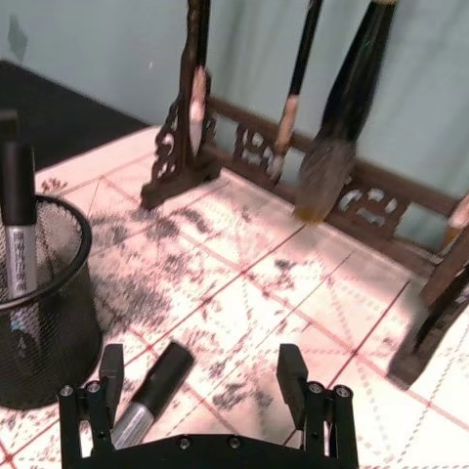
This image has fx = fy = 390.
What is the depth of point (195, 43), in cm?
29.7
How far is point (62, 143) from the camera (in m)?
0.482
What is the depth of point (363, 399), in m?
0.241
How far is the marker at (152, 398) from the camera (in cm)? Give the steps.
Physical size ~ 2.0 cm
Endpoints: (138, 389), (166, 407)
Size in pixels = sqrt((166 - 138)**2 + (407 - 389)**2) = 33 px
Depth = focal length * physical size / size in pixels = 390 * 2.0 / 33 = 23.6 cm
